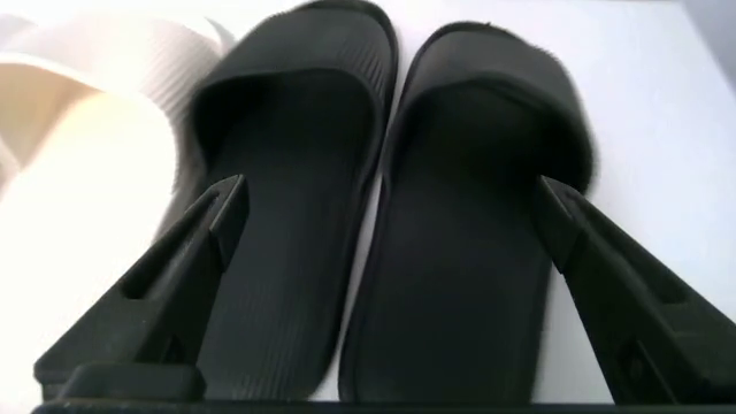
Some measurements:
Check whether the distance from the camera to the spot at pixel (643, 259) exceeds 20cm.
=> no
Which is further off, the spot at pixel (132, 388) or the spot at pixel (314, 353)?
=> the spot at pixel (314, 353)
What is the Euclidean distance between the spot at pixel (314, 353) and the spot at pixel (132, 388)?
=> 12.6cm
At what distance from the camera does the spot at pixel (38, 50) appear?
=> 18.8cm
Quick one: depth of the spot at pixel (566, 306)?
=> 19.3cm
How far into the scene is the spot at pixel (369, 309), counting from the camera?
=> 18.5cm
